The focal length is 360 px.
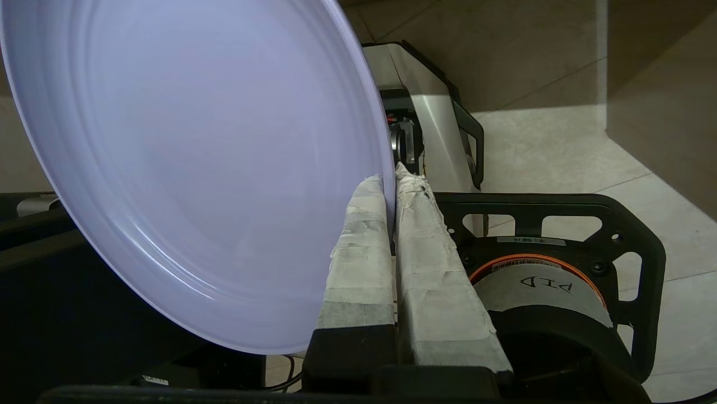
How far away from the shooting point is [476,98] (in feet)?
3.001

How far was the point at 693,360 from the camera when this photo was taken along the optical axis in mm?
1011

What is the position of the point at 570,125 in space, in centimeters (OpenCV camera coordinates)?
(51.1, -18.5, 86.0)

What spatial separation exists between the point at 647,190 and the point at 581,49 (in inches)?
14.91

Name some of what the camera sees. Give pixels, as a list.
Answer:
- dish [190,163]

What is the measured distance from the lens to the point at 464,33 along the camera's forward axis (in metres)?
0.868

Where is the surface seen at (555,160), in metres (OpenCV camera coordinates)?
(0.498, -0.105, 0.904)

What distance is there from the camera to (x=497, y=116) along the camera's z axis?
0.914 metres

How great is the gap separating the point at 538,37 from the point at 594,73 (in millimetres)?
148

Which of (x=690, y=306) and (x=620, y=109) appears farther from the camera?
(x=690, y=306)

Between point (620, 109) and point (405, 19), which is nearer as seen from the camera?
point (620, 109)

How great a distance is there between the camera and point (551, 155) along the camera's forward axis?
2.968 feet

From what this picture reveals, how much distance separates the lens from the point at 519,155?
3.057ft

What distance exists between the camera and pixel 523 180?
953 millimetres

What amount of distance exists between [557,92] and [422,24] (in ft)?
1.195

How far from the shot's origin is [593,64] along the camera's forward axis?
79.4cm

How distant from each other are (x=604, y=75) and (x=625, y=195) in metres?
0.303
